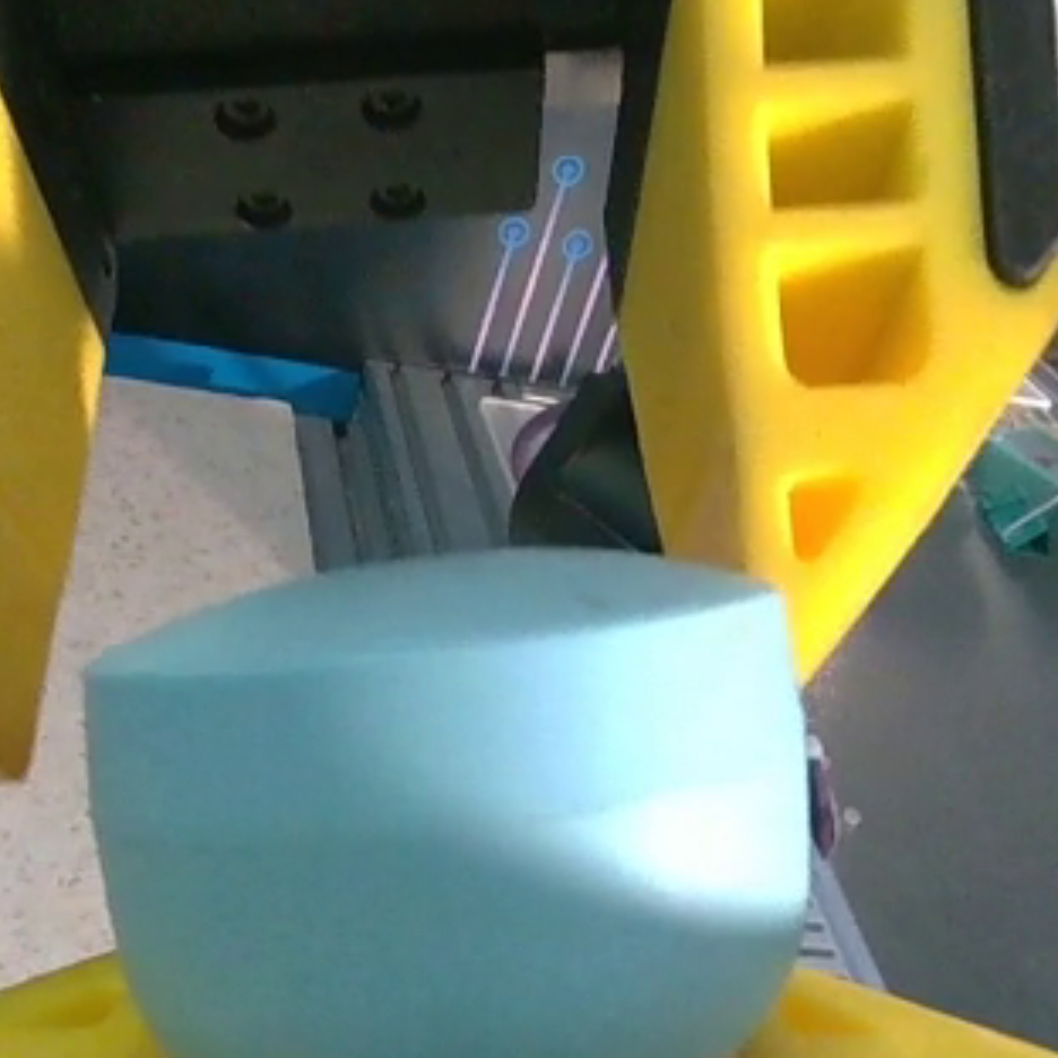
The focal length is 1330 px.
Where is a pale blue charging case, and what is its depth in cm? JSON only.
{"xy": [452, 832], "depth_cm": 5.7}
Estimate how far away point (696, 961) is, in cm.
6.2
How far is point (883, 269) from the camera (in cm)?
9.4
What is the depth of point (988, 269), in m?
0.092
